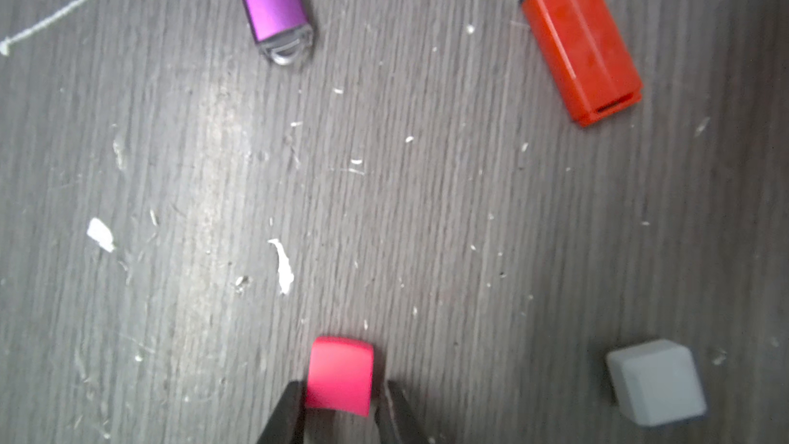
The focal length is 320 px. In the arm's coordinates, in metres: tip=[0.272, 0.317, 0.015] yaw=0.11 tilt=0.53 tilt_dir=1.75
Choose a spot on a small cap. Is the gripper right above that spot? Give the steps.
Small cap: pixel (339, 366)
Going straight down, the gripper lands at: (350, 396)
Offset right in the image: about -0.003 m
Offset up in the image: about 0.010 m
Image right, in the arm's axes = (cos(yaw), sin(yaw)) = (cos(0.11), sin(0.11)) = (0.994, 0.110)
Image up, in the arm's axes = (-sin(yaw), cos(yaw)) = (-0.110, 0.994)
Move = offset right * image right + offset up * image up = -0.003 * (0.994, 0.110) + 0.010 * (-0.110, 0.994) = (-0.004, 0.010) m
Goal = tip + move = (0.272, 0.317) + (-0.004, 0.010) = (0.268, 0.327) m
Distance to move = sqrt((-0.004)^2 + 0.010^2) = 0.011 m
Lined up (within 0.02 m)? 0.011 < 0.02, so yes
